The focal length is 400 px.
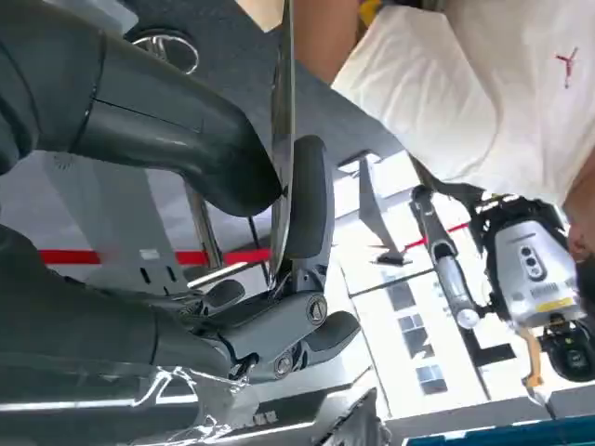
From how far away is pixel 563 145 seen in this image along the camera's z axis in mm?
634

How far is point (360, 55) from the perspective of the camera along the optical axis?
1.803 ft

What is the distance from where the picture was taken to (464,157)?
59.8 cm

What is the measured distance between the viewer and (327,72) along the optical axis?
56.6 cm

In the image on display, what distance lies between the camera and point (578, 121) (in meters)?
0.638
